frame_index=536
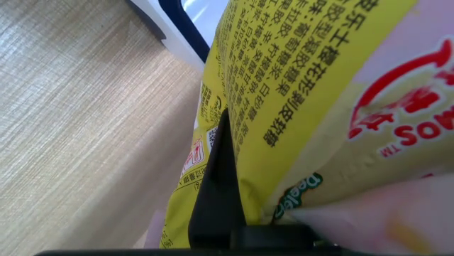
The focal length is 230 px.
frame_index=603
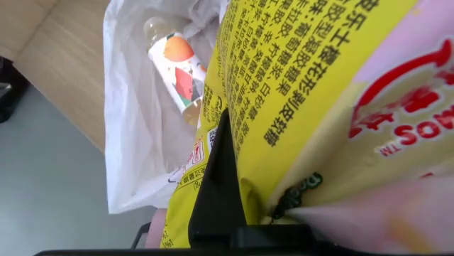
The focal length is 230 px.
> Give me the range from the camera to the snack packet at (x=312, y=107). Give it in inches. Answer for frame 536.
2.2
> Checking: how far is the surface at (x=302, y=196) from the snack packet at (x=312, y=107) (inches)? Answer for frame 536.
1.0
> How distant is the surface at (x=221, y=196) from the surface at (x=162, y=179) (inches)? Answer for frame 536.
13.3
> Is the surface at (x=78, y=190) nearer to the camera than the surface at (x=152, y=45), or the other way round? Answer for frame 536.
surface at (x=152, y=45)
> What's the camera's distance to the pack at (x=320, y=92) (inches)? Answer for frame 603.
2.1
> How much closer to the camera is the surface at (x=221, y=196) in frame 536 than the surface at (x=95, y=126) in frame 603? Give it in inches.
13.2
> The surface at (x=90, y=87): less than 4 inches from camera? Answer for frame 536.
No
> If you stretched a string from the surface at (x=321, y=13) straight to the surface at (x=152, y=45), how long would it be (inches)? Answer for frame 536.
7.5
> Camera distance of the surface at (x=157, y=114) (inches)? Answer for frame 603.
13.3
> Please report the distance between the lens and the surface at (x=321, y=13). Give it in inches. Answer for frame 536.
2.1
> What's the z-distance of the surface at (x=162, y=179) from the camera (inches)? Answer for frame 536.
15.3
